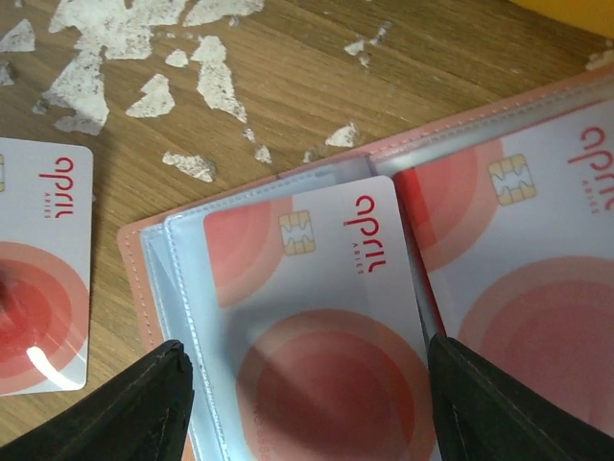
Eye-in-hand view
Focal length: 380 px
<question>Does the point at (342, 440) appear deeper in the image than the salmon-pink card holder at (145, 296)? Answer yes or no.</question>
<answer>No</answer>
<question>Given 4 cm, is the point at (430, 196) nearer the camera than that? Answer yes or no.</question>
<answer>No</answer>
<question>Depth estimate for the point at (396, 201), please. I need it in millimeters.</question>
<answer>~96 mm</answer>
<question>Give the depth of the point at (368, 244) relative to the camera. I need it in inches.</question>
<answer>~3.8 in</answer>
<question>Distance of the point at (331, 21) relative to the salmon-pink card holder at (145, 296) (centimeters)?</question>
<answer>~10.6 cm</answer>
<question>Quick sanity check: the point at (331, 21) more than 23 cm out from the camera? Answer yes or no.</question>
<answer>No</answer>
